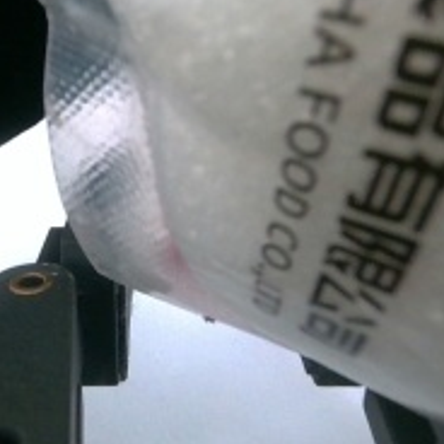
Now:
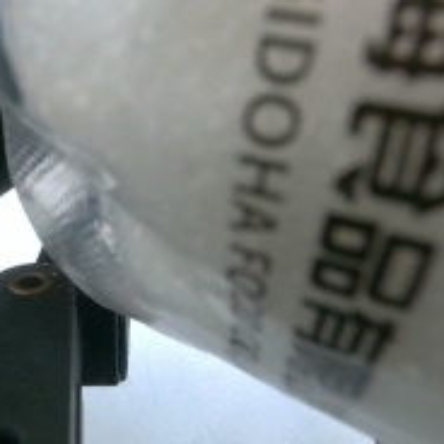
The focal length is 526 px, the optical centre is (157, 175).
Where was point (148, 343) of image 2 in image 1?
hidden
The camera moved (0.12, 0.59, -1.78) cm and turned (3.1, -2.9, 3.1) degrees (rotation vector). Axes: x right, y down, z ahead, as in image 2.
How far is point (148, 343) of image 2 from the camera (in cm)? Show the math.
In image 1: hidden, so can't triangulate
Estimated depth ≈ 26.8 cm
